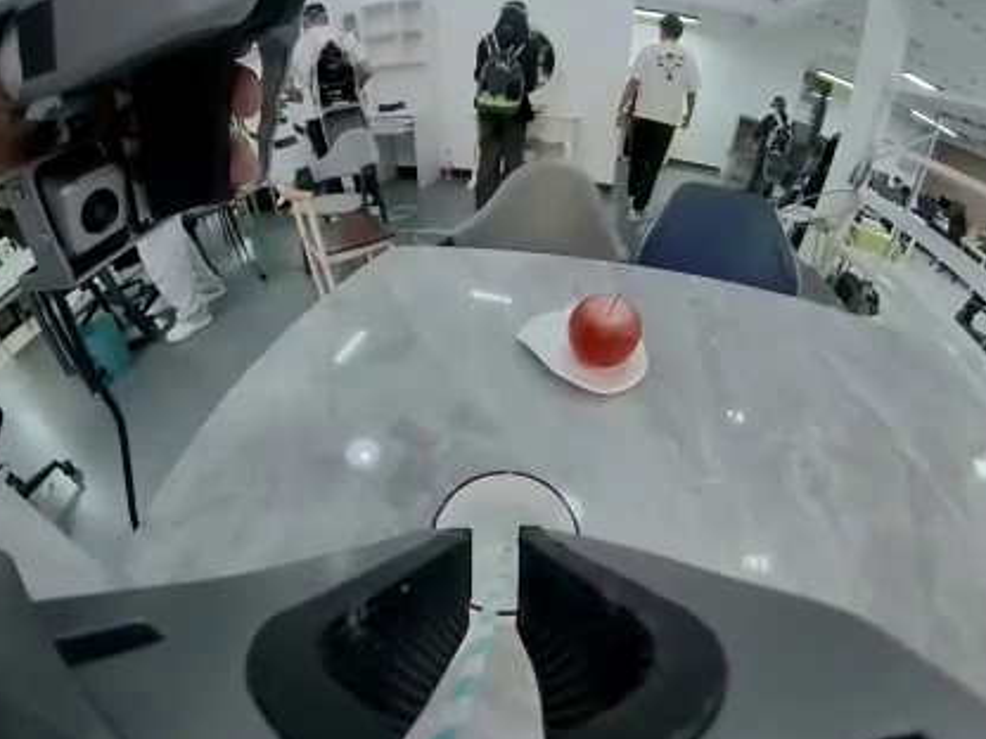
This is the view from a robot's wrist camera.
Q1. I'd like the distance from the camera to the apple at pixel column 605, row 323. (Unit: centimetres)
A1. approx. 36.2 cm

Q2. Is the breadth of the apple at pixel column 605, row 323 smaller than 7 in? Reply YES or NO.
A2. YES

